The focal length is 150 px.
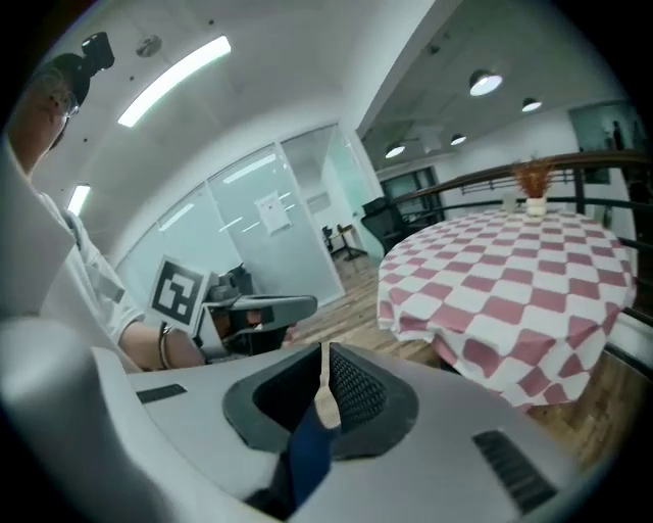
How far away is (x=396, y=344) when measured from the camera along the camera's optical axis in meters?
1.068

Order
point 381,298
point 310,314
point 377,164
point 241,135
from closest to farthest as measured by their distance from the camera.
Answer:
point 310,314 → point 381,298 → point 241,135 → point 377,164

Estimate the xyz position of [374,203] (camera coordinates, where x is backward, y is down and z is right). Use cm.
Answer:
(-171.7, -73.4, 58.3)

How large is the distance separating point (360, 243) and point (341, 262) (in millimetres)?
695

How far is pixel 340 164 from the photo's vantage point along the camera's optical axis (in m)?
2.414

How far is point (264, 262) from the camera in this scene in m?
2.010

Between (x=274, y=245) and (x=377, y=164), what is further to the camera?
(x=377, y=164)

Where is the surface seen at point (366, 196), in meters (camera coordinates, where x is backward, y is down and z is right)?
(-2.175, -1.040, 0.616)

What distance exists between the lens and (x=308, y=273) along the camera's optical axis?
213.4 cm

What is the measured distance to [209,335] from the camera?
0.128 metres

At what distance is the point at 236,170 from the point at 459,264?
244.5cm

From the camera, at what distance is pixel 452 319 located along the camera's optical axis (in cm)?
25.6

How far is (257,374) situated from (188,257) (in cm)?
268.1

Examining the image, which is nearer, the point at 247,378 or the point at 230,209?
the point at 247,378

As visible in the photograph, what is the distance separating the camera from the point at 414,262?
1.829 ft

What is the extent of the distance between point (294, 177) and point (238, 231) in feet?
3.408

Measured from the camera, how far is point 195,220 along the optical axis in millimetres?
1746
